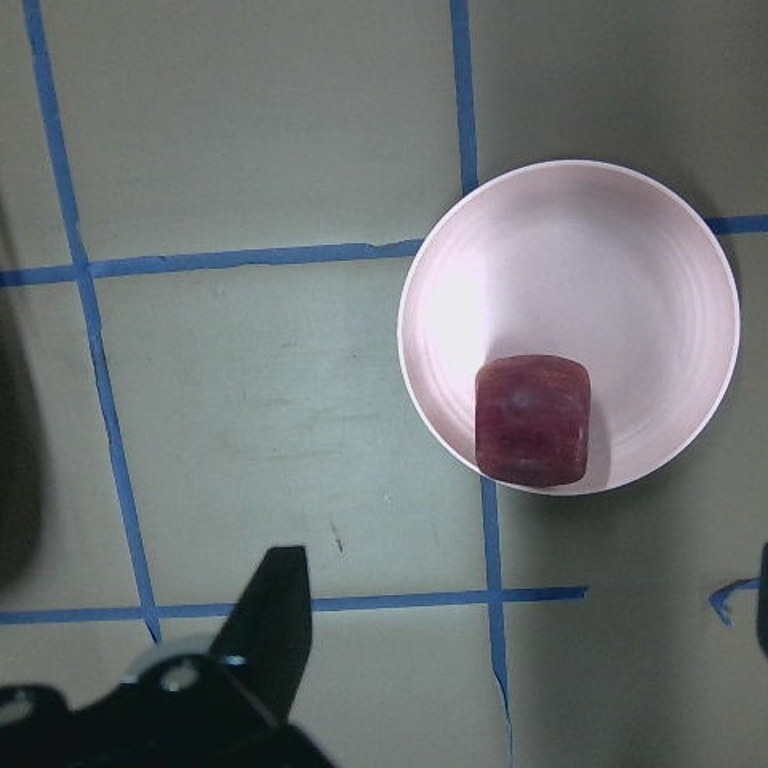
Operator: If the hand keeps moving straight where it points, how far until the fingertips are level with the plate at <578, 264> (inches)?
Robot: 11.9in.
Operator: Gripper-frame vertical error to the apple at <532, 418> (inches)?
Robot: Down 1.1in.
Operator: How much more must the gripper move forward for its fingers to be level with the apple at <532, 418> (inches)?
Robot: 9.2in.
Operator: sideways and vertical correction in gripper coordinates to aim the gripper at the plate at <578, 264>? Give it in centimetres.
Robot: Right 4.1cm / up 4.7cm.
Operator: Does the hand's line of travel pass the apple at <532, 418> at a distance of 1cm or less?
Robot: No.
